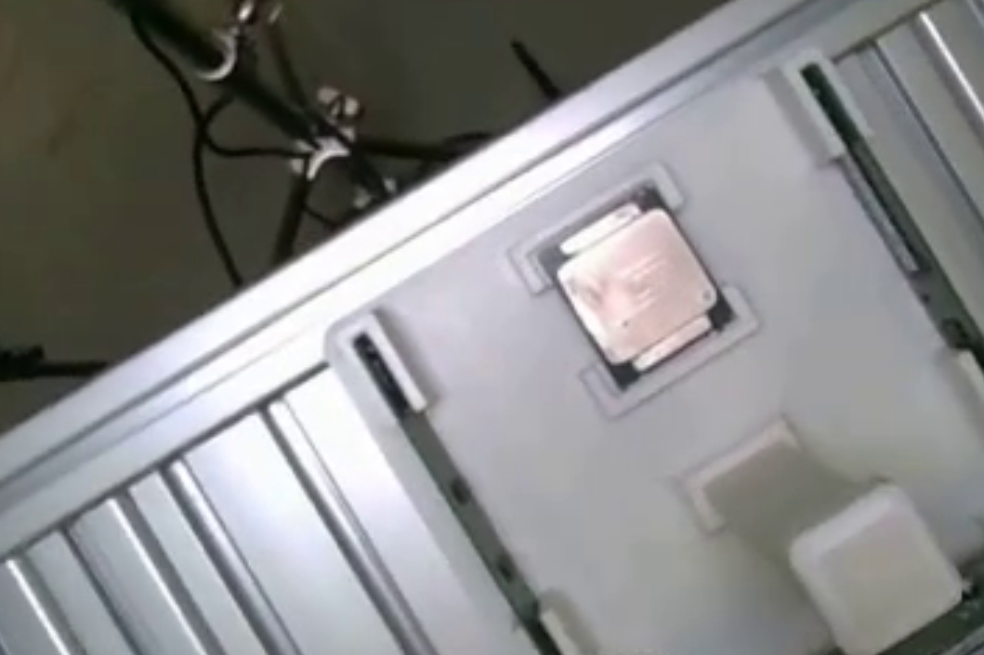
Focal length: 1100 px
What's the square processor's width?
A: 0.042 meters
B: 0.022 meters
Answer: A
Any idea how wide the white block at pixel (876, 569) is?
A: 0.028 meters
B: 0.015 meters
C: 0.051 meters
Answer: A
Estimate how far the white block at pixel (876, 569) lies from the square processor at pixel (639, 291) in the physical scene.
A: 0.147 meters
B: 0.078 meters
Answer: A
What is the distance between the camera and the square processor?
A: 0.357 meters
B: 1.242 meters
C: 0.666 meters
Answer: A
